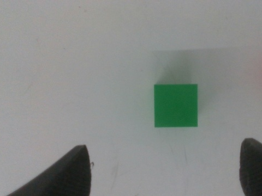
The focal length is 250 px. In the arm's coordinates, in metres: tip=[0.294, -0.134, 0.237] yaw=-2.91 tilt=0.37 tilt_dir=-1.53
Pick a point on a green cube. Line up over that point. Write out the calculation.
Green cube: pixel (175, 105)
Going straight down, the gripper lands at: (154, 126)
Gap right in the picture ≈ 0.023 m
Gap up in the picture ≈ 0.022 m
Picture right, in the arm's axes = (cos(yaw), sin(yaw)) = (cos(-2.91), sin(-2.91)) = (-0.973, -0.230)
Picture up, in the arm's axes = (-sin(yaw), cos(yaw)) = (0.230, -0.973)
Move = gap right · picture right + gap up · picture up = 0.023 · (-0.973, -0.230) + 0.022 · (0.230, -0.973) = (-0.017, -0.027) m
Goal = tip + move = (0.294, -0.134) + (-0.017, -0.027) = (0.277, -0.161) m
Distance to move = √((-0.017)² + (-0.027)²) = 0.032 m
Already lined up (within 0.02 m)? 0.032 ≥ 0.02, so no
